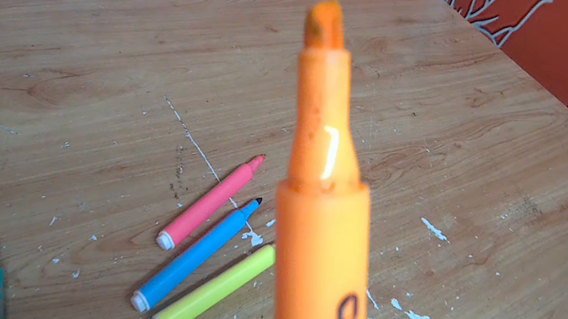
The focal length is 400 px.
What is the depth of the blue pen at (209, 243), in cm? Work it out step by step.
Physical size ≈ 12.2 cm
Edges: (135, 307), (261, 199)
Apparent size = √((261 - 135)² + (307 - 199)²) = 166 px
Depth = focal length · physical size / apparent size = 400 · 12.2 / 166 = 29.4 cm
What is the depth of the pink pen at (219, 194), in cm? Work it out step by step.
Physical size ≈ 11.9 cm
Edges: (160, 246), (264, 156)
Apparent size = √((264 - 160)² + (246 - 156)²) = 138 px
Depth = focal length · physical size / apparent size = 400 · 11.9 / 138 = 34.5 cm
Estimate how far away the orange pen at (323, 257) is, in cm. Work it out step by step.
Physical size ≈ 1.4 cm
Edges: (276, 256), (367, 258)
Apparent size = √((367 - 276)² + (258 - 256)²) = 91 px
Depth = focal length · physical size / apparent size = 400 · 1.4 / 91 = 6.2 cm
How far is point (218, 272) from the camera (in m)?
0.303
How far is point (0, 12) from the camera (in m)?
0.428
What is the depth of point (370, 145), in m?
0.441
